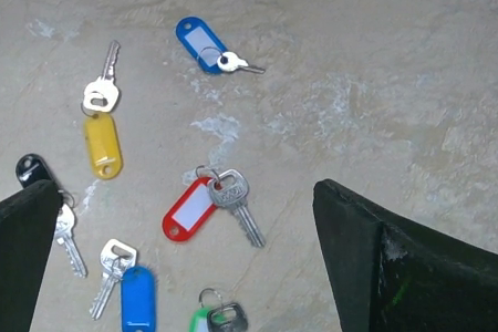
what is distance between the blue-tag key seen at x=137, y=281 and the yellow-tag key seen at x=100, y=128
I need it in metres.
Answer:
0.107m
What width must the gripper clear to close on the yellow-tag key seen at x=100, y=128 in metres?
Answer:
0.021m
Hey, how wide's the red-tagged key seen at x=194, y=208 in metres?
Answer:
0.022m
